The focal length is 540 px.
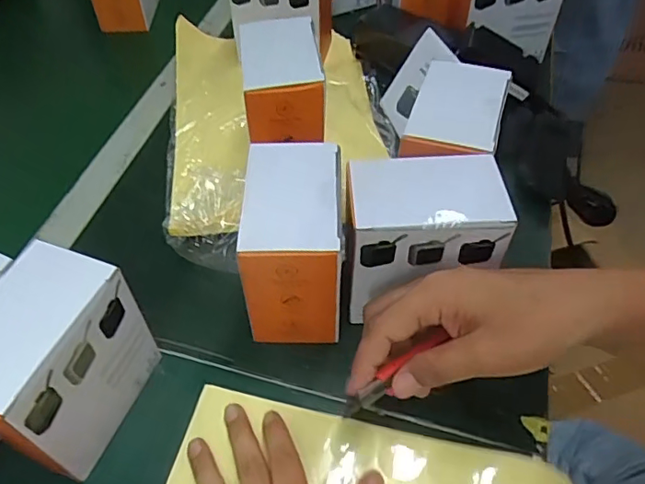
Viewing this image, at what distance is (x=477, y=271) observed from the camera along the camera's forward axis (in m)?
0.31

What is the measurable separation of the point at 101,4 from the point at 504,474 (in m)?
0.67

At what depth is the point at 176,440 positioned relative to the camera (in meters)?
0.37

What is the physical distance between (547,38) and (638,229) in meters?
1.38

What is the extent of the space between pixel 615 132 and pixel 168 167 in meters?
1.42

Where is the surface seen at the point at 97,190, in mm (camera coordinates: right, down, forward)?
(-214, -49, 498)

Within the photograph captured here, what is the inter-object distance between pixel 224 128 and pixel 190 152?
46 millimetres

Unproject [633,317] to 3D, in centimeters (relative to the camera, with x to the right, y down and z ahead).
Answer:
(16.6, 4.1, 29.7)

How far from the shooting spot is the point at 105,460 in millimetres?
349

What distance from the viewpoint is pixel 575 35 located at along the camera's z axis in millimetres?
1167

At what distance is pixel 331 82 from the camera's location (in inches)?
21.58

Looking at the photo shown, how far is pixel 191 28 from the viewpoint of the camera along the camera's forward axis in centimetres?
59.8

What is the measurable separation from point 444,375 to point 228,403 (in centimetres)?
14.8

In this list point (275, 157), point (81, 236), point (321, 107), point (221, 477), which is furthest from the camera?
point (81, 236)

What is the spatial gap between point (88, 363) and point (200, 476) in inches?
3.90

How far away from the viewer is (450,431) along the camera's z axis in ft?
1.17

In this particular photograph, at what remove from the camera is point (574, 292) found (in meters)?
0.30

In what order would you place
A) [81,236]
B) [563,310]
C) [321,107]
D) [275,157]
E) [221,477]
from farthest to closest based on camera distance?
[81,236] → [321,107] → [275,157] → [221,477] → [563,310]

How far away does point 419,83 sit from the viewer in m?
0.52

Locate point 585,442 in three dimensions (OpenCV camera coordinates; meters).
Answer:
(0.254, 0.194, 0.535)

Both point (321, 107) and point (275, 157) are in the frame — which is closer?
point (275, 157)

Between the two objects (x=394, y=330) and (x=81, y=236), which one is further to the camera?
(x=81, y=236)

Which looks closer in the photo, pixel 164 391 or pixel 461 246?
pixel 461 246
